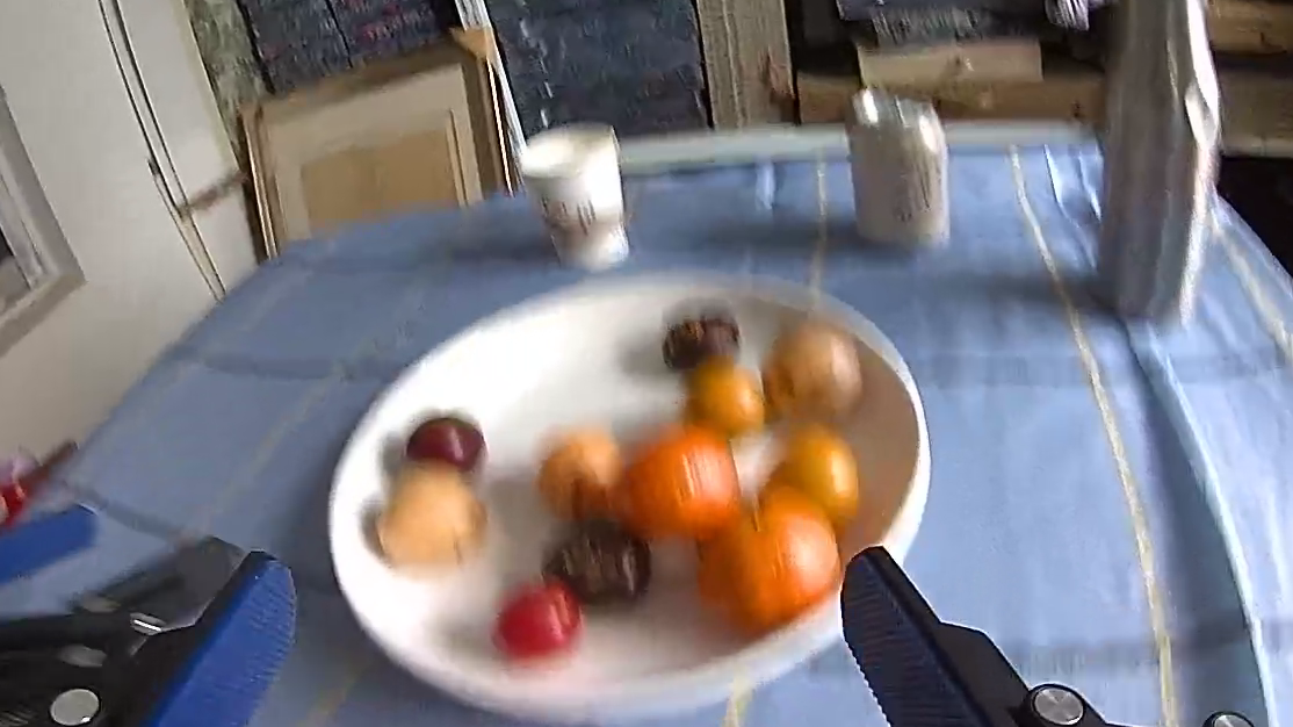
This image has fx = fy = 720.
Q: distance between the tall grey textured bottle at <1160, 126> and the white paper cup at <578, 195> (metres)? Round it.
~0.37 m

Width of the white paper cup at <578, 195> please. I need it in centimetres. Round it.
~6 cm

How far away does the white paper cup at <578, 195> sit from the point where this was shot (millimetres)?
~488 mm

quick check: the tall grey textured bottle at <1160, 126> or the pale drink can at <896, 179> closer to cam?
the tall grey textured bottle

